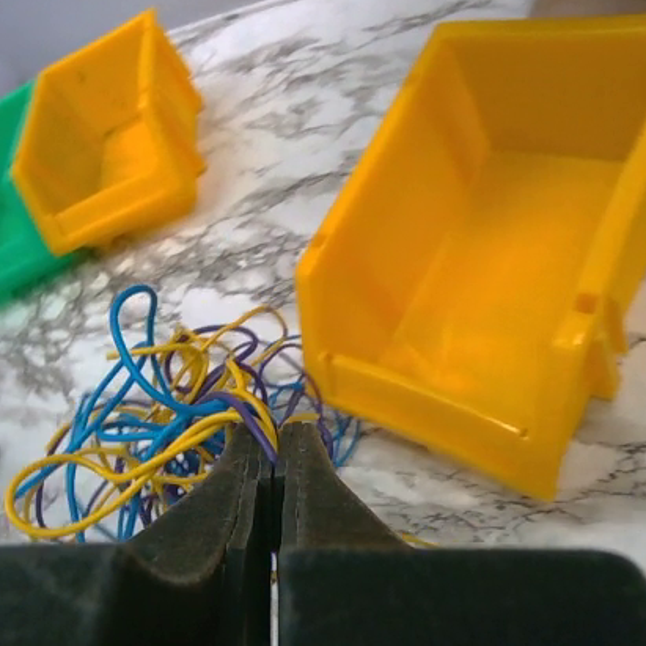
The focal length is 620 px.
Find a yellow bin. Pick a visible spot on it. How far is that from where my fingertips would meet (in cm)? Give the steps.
Where the fingertips would meet: pixel (280, 438), depth ≈ 14.9 cm
Yellow bin: pixel (478, 258), depth ≈ 31.2 cm
Forward = object depth − fingertip depth = 31.2 − 14.9 = 16.3 cm
Right of the fingertips ≈ 9.3 cm
Down from the fingertips ≈ -6.9 cm
Total distance = √(forward² + right² + down²) = √(16.3² + 9.3² + (-6.9)²) = 20.0 cm
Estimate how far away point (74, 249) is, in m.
0.460
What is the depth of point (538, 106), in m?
0.288
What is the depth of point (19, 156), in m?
0.452
